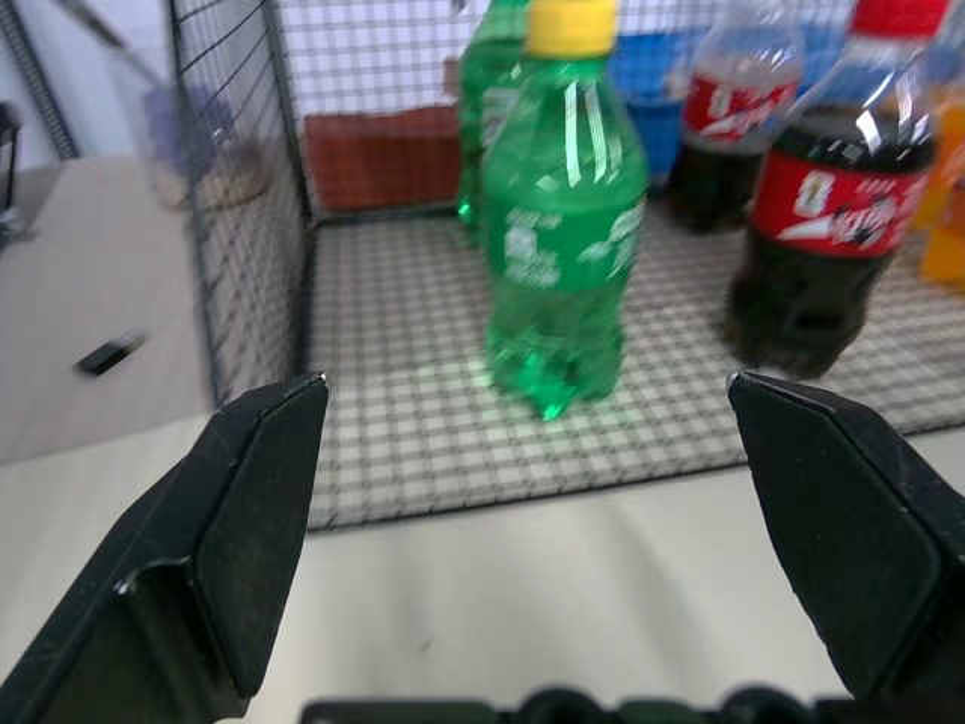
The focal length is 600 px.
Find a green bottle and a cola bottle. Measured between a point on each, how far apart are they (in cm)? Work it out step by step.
Green bottle: pixel (564, 169), depth ~ 20.5 cm
Cola bottle: pixel (849, 159), depth ~ 21.7 cm
Difference across the image ~ 10.8 cm
Depth difference = 21.7 - 20.5 = 1.2 cm
Straight-line distance = sqrt(difference across the image**2 + depth difference**2) = sqrt(10.8**2 + 1.2**2) = 10.9 cm
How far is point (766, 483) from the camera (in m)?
0.093
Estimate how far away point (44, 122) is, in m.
0.653
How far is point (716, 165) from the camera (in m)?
0.360
